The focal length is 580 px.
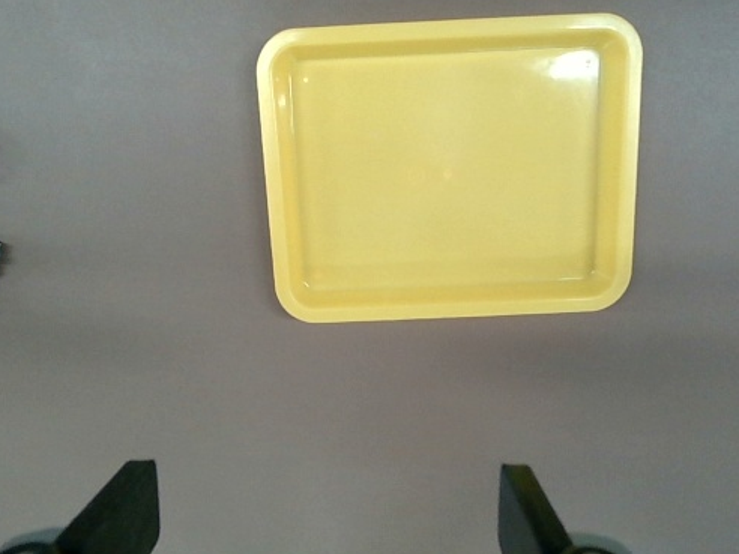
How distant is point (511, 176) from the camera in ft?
1.782

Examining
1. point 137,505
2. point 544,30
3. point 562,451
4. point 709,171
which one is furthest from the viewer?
point 562,451

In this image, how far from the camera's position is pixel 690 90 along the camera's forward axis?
1.705 ft

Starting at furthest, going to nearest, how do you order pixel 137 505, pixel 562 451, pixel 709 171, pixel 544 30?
pixel 562 451
pixel 709 171
pixel 544 30
pixel 137 505

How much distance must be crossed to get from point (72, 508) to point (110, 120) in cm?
42.0

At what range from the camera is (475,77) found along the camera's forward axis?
0.523 m

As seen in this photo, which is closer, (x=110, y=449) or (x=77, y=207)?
(x=77, y=207)

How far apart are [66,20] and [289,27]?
20.2 centimetres

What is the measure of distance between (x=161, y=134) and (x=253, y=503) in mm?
396

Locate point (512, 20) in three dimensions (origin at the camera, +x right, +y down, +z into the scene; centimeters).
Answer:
(12.3, -22.0, 49.1)

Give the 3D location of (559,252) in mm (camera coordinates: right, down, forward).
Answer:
(184, -23, 561)

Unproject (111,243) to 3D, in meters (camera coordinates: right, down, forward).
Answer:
(-0.252, -0.032, 0.568)

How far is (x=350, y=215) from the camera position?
555 millimetres

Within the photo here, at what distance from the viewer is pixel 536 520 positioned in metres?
0.120

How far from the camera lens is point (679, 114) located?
52.5 centimetres

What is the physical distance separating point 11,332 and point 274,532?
34.7 centimetres

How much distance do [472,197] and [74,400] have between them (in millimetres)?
458

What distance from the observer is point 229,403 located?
0.605 m

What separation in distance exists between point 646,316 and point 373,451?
12.16 inches

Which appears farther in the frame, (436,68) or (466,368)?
(466,368)

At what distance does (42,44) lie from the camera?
1.718 feet

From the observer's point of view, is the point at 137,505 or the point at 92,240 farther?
the point at 92,240

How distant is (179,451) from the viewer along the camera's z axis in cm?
61.9
